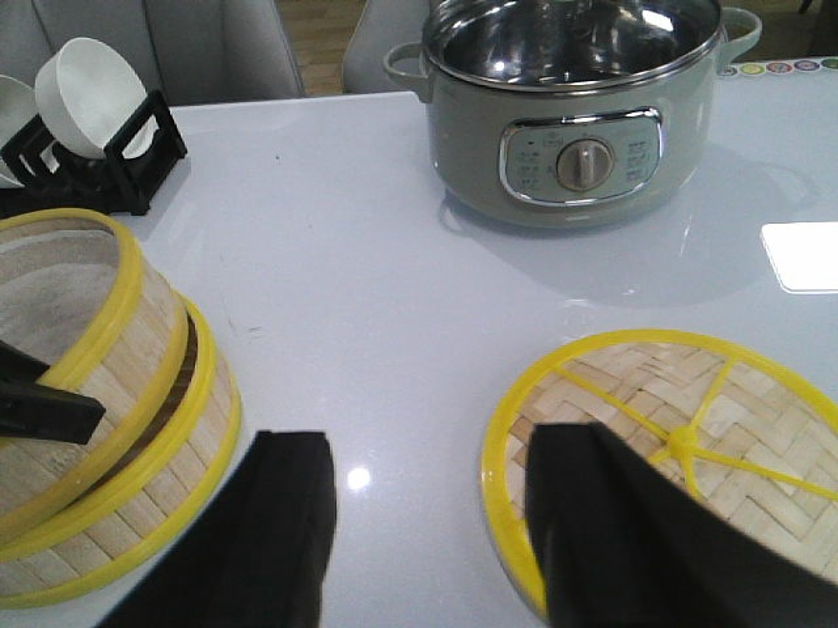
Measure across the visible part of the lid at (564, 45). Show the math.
Physical span ≈ 22.2 cm
Endpoints: (424, 45), (714, 45)
Span in pixels = 714 - 424 = 290 px
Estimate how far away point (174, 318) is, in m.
0.377
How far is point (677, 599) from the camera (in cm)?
6.9
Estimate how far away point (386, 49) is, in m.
0.853
